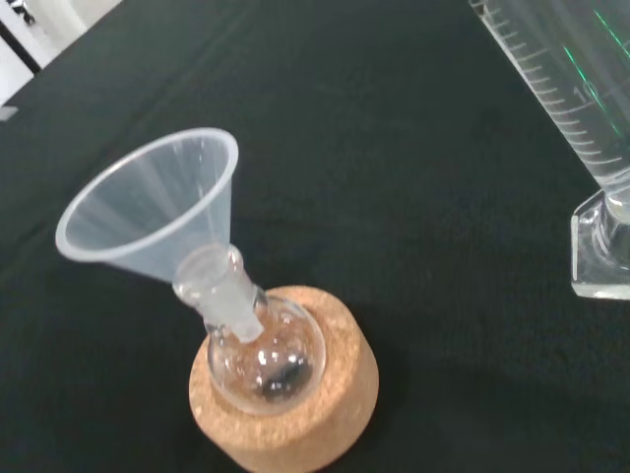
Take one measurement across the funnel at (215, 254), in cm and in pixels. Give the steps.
Real size ~ 11.1 cm
Edge pixels: (112, 164), (324, 350)
Size in the image = sqrt((324 - 112)**2 + (350 - 164)**2) = 282 px
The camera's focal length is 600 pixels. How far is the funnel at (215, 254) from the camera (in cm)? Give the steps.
Distance from the camera = focal length * real size / size in the image = 600 * 11.1 / 282 = 23.6 cm
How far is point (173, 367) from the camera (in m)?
0.313
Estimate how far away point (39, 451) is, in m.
0.306
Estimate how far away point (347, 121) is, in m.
0.411
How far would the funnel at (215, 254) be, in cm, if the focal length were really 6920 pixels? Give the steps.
Distance from the camera = focal length * real size / size in the image = 6920 * 11.1 / 282 = 272.4 cm
